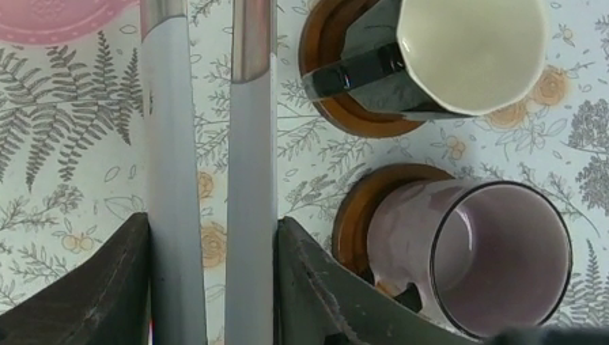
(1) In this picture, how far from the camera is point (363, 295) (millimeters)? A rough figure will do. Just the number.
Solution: 95
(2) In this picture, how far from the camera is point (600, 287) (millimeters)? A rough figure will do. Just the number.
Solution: 483
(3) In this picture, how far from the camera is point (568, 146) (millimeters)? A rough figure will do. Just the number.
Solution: 471
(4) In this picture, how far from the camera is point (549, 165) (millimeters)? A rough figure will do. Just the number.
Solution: 466
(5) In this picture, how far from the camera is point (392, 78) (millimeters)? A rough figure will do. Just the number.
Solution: 304
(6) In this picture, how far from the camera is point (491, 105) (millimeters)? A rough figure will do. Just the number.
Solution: 304
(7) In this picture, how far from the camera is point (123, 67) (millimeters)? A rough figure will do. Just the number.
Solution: 357
